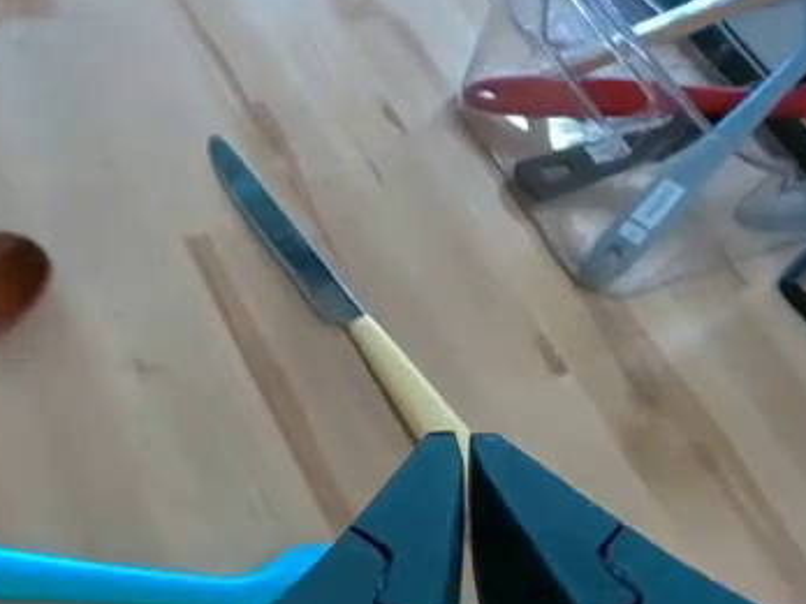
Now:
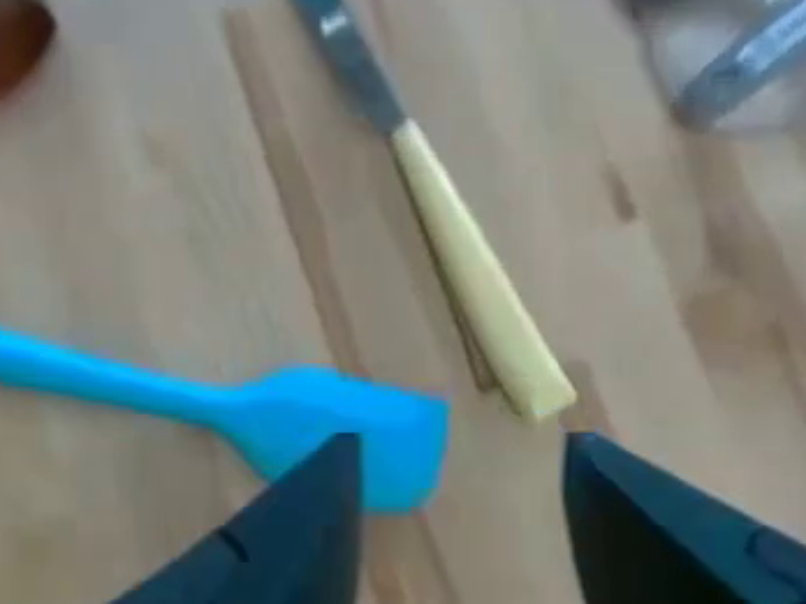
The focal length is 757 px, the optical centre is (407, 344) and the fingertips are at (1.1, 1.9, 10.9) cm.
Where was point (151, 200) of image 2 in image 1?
[144, 405]
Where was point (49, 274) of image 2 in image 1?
[54, 487]
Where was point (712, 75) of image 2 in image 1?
[601, 251]
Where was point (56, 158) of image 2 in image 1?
[54, 375]
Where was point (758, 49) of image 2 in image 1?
[632, 228]
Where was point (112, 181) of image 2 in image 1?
[108, 392]
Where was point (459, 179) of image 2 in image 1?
[416, 358]
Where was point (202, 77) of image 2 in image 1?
[178, 294]
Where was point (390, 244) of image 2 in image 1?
[365, 422]
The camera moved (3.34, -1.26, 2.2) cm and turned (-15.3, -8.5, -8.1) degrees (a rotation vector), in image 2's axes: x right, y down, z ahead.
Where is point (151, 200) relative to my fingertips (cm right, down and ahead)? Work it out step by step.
Match in image 1: (144, 405)
Lens distortion: small
Corrected for the turn = (144, 405) rotated by (15.3, 8.5, 8.1) degrees = (269, 173)
Disparity in x = 269 - 151 = 118 px
Pixels from centre = 269 - 407 = -138 px
Depth = (focal length × move right - pixels from centre × move ahead) / disparity = (757 × 3.34 - (-138) × 2.2) / 118 = (2528.38 - (-303.6)) / 118 = 2831.98 / 118 = 24.0 cm
Right of the camera = (x - centre x) × depth / focal length = (151 - 407) × 24.0 / 757 = -8.1 cm
Down from the camera = (y - centre y) × depth / focal length = (200 - 344) × 24.0 / 757 = -4.6 cm
From the fingertips = (right, down, depth) - fingertips = (-8.1, -4.6, 24.0) - (1.1, 1.9, 10.9) = (-9.2, -6.5, 13.1) cm
Between the fingers? no
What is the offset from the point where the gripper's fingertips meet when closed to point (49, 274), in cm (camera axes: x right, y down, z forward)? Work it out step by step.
Match in image 1: (54, 487)
Lens distortion: small
Corrected for the turn = (54, 487) rotated by (15.3, 8.5, 8.1) degrees = (183, 241)
Disparity in x = 183 - 49 = 134 px
Pixels from centre = 183 - 407 = -224 px
Depth = (focal length × move right - pixels from centre × move ahead) / disparity = (757 × 3.34 - (-224) × 2.2) / 134 = (2528.38 - (-492.8)) / 134 = 3021.18 / 134 = 22.5 cm
Right of the camera = (x - centre x) × depth / focal length = (49 - 407) × 22.5 / 757 = -10.6 cm
Down from the camera = (y - centre y) × depth / focal length = (274 - 344) × 22.5 / 757 = -2.1 cm
From the fingertips = (right, down, depth) - fingertips = (-10.6, -2.1, 22.5) - (1.1, 1.9, 10.9) = (-11.7, -4.0, 11.6) cm
Between the fingers? no
